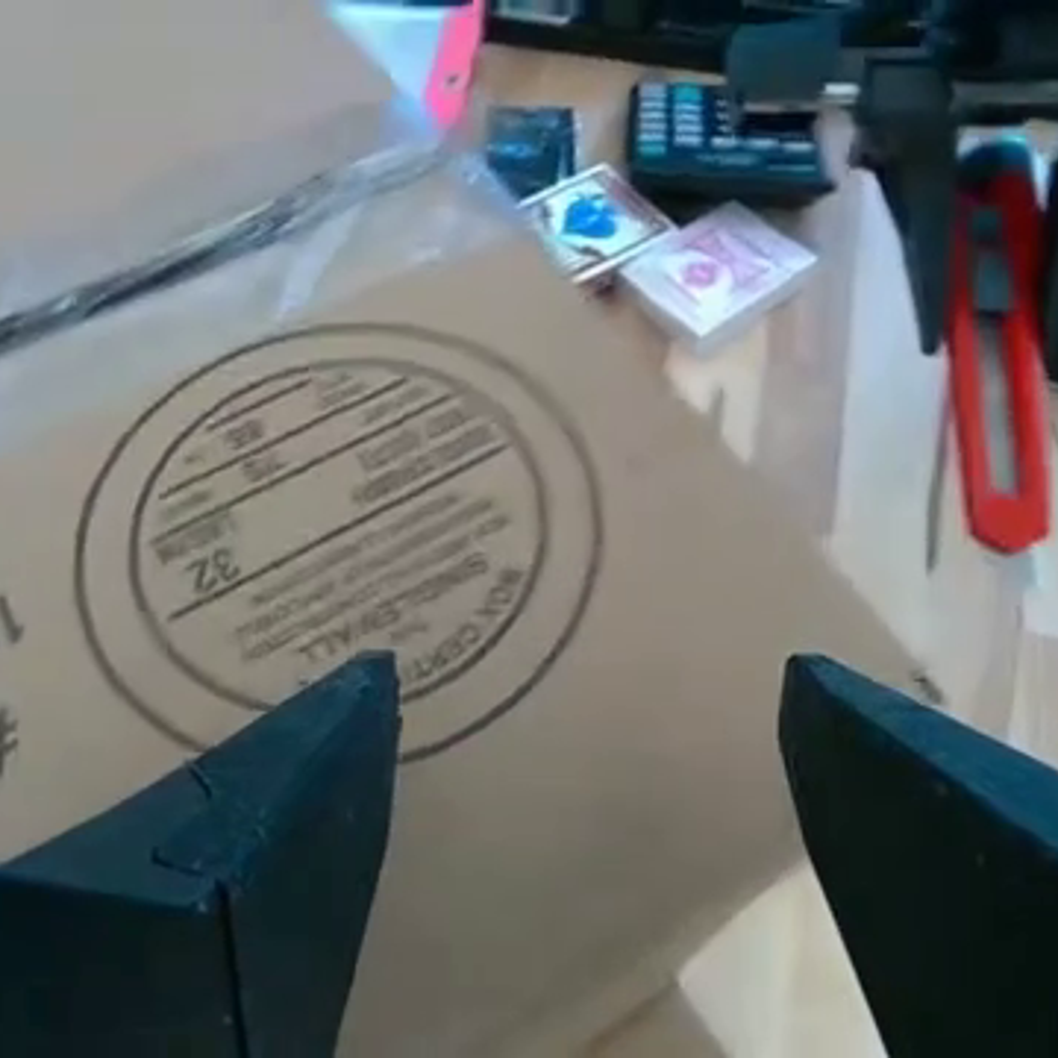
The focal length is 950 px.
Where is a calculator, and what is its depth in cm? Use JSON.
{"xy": [709, 151], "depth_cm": 57.3}
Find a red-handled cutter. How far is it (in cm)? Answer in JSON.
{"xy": [997, 365], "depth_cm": 31.1}
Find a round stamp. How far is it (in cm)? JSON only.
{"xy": [342, 504], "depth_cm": 15.8}
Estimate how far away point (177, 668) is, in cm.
14.5
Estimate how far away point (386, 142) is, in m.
0.201
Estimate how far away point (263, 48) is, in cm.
21.7
